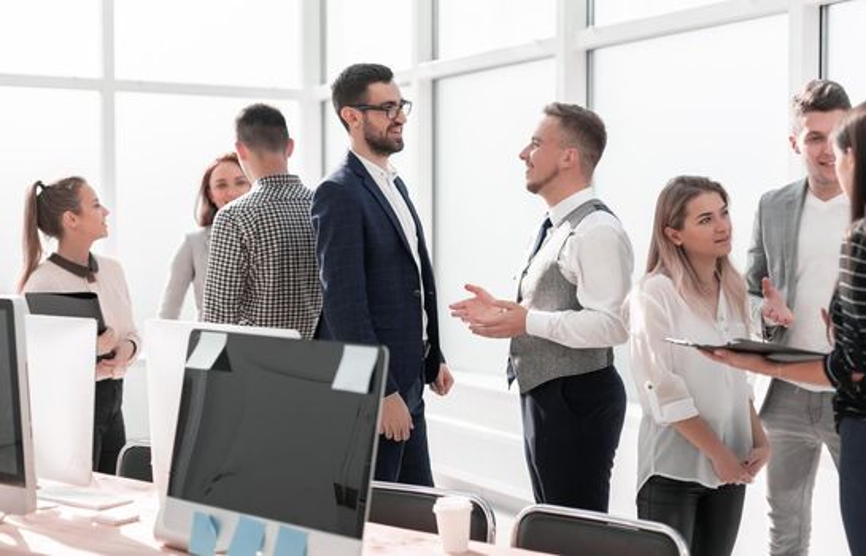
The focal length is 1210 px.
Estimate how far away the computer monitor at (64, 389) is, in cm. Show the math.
Opposite edges: (60, 316), (60, 481)
Physical size ≈ 38.0 cm
Size in pixels = 481 - 316 = 165 px
Depth = focal length × physical size / size in pixels = 1210 × 38.0 / 165 = 278.7 cm
